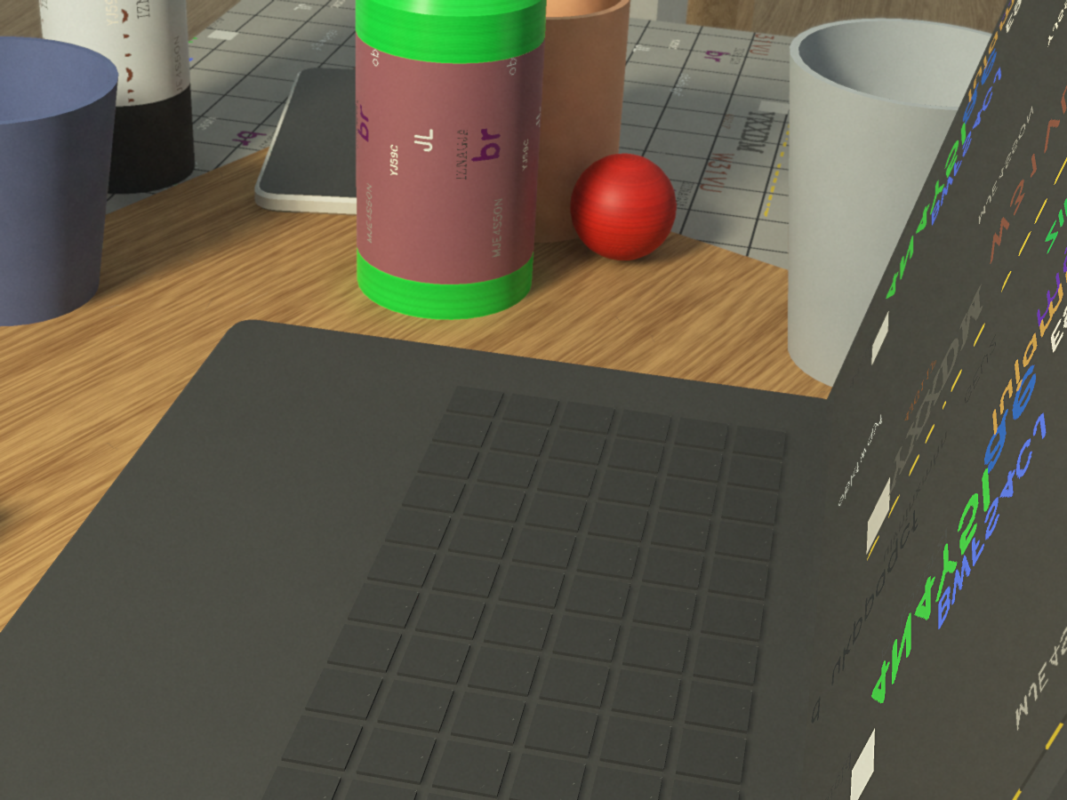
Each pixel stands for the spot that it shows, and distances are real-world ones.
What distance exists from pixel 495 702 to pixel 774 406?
18.1 centimetres

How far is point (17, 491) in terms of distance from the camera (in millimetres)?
530

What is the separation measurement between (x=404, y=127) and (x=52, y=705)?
259mm

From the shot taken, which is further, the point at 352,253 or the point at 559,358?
the point at 352,253

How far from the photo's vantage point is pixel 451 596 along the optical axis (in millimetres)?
475

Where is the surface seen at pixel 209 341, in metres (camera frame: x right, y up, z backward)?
(-0.118, 0.021, -0.617)

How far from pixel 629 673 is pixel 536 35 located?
0.26m

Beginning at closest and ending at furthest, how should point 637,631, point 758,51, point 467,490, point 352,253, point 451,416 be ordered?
point 637,631
point 467,490
point 451,416
point 352,253
point 758,51

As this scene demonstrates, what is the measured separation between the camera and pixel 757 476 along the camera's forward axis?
534 mm

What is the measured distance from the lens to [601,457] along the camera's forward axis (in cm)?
54.1

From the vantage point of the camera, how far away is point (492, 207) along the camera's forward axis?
0.62 meters

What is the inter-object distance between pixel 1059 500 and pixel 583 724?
0.18 meters

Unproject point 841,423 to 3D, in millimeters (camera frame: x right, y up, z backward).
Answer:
(96, -7, -530)

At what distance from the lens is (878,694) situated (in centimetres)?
35.9

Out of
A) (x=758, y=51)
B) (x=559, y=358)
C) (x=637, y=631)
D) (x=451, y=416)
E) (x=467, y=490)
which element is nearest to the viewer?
(x=637, y=631)

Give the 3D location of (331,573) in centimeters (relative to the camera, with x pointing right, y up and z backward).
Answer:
(-5.7, -4.9, -48.1)

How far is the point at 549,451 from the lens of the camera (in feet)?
1.78

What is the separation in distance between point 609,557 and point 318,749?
113 millimetres

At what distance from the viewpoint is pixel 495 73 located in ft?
1.95

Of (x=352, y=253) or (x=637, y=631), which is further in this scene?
(x=352, y=253)

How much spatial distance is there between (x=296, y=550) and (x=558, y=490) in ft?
0.28

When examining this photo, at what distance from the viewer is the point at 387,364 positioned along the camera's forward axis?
0.58 meters
